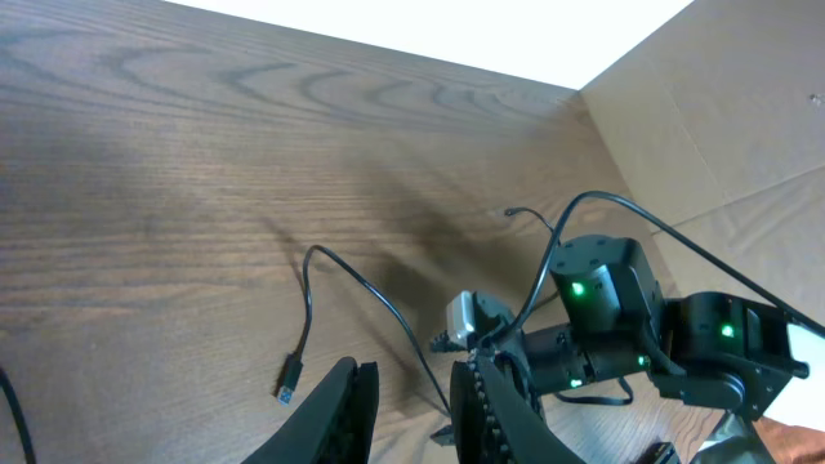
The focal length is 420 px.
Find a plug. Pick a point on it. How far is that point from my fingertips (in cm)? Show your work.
Where the fingertips would meet: pixel (411, 380), depth ≈ 9.5 cm
Plug: pixel (290, 373), depth ≈ 38.7 cm
Ahead = object depth - fingertip depth = 38.7 - 9.5 = 29.2 cm
Right of the fingertips ≈ -11.5 cm
Down from the fingertips ≈ 9.7 cm
Total distance = √(ahead² + right² + down²) = √(29.2² + (-11.5)² + 9.7²) = 32.8 cm
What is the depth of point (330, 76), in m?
0.576
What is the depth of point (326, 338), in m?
0.425
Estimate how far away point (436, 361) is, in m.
0.490
